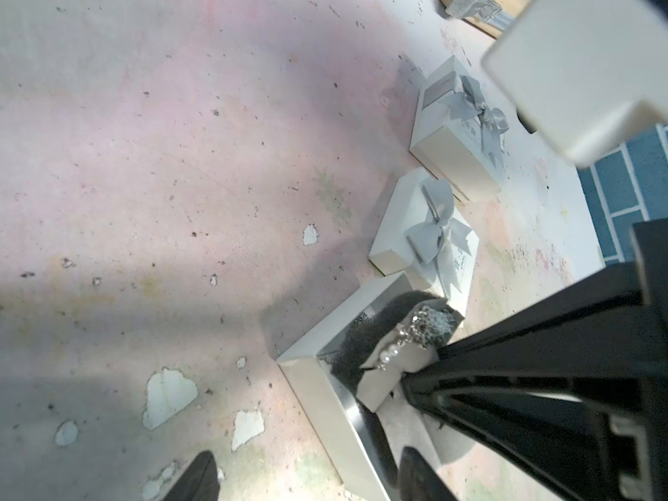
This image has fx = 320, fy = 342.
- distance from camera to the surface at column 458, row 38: 36 centimetres
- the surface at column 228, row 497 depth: 12 centimetres
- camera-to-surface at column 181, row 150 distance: 14 centimetres
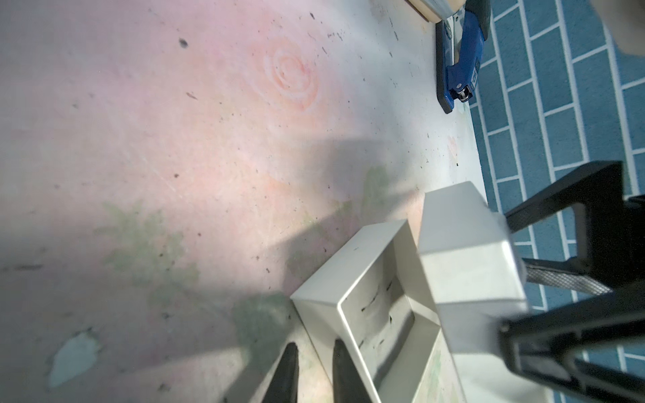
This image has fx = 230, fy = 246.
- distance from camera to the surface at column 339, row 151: 14 centimetres
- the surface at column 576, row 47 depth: 37 centimetres
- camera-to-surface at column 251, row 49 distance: 11 centimetres
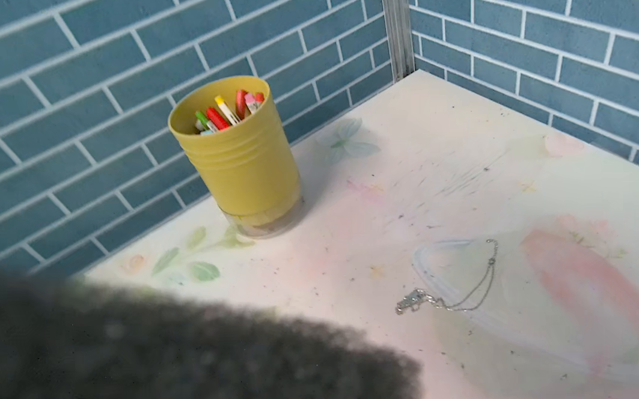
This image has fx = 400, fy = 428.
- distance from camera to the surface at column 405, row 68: 79 centimetres
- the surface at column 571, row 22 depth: 49 centimetres
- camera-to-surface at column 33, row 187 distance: 58 centimetres
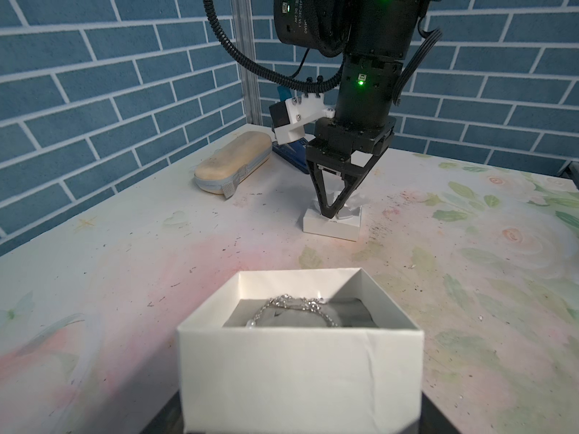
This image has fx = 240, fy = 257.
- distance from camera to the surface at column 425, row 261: 29 centimetres
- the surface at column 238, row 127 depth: 71 centimetres
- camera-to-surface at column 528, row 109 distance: 46 centimetres
